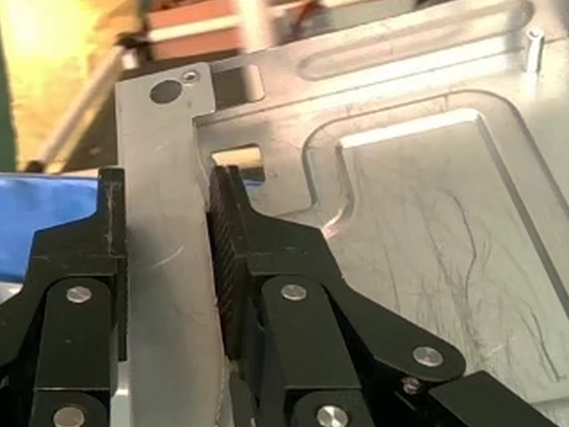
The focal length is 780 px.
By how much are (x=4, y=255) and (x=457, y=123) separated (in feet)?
1.129

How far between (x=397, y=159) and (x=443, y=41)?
3.4cm

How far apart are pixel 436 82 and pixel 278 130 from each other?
0.041 m

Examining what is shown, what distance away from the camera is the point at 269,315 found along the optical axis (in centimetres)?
11.6

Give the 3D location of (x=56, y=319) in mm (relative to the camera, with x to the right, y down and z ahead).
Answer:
(-34, 16, 112)

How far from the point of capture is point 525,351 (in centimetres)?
17.3

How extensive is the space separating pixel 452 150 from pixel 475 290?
3.7 cm

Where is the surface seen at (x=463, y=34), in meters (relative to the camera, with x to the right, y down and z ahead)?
(0.044, -0.045, 0.208)

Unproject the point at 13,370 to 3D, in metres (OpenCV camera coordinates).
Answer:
(-0.038, 0.022, 0.105)

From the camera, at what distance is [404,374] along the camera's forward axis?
0.110 meters

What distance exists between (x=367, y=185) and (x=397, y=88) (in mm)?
28

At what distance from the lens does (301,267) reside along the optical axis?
13.2cm

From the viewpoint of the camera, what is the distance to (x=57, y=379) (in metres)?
0.098

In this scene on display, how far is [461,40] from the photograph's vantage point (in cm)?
20.8

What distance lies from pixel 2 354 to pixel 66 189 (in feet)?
1.139

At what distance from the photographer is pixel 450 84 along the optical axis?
20.6 cm

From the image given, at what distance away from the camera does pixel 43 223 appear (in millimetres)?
451

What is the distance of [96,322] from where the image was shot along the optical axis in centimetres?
11.2
